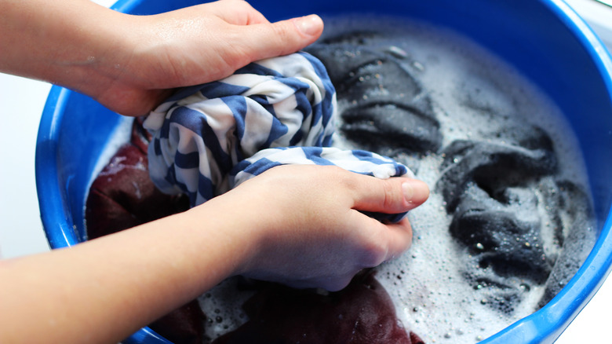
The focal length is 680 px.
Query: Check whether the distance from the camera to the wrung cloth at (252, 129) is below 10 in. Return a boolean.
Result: False
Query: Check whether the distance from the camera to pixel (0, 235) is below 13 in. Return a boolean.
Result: False
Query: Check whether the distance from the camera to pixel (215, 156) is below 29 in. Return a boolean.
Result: True
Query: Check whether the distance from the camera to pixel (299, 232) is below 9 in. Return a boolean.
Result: False
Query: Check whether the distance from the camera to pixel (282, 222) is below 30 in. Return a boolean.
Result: True
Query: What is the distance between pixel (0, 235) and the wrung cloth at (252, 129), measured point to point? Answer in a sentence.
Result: The straight-line distance between pixel (0, 235) and the wrung cloth at (252, 129) is 29.1 cm.
